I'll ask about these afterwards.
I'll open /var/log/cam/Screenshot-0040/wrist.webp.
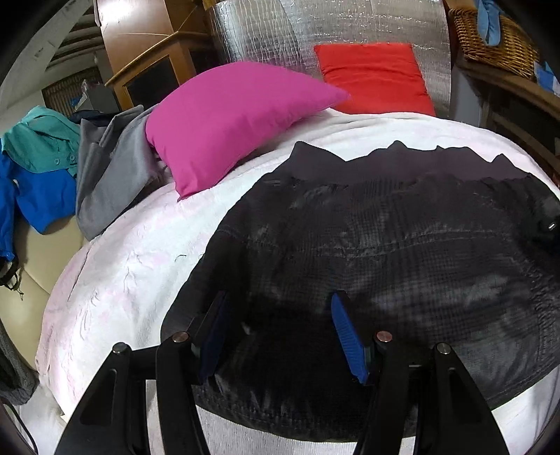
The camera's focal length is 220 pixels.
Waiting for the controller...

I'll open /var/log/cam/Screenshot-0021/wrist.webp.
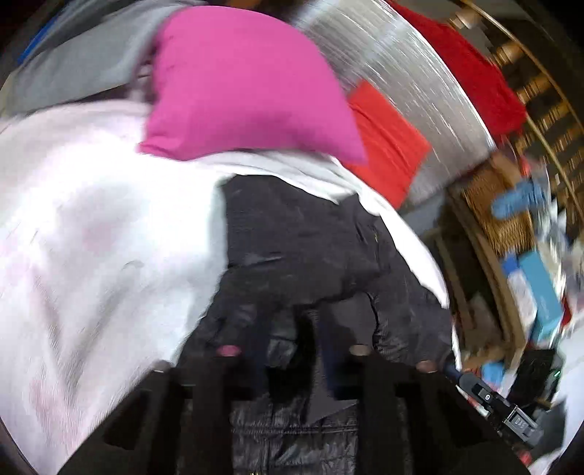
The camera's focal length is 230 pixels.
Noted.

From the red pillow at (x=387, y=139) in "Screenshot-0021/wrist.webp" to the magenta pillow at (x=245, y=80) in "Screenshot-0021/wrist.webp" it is 634 mm.
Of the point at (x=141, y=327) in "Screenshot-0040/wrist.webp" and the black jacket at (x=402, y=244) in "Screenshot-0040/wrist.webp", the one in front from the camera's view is the black jacket at (x=402, y=244) in "Screenshot-0040/wrist.webp".
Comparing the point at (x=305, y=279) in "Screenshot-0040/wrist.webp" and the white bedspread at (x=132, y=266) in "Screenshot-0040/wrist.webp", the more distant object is the white bedspread at (x=132, y=266) in "Screenshot-0040/wrist.webp".
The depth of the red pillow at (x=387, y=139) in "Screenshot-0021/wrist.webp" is 682 mm.
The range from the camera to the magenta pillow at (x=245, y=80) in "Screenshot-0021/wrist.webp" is 225 mm.
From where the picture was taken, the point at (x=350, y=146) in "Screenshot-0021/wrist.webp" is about 365 mm away.
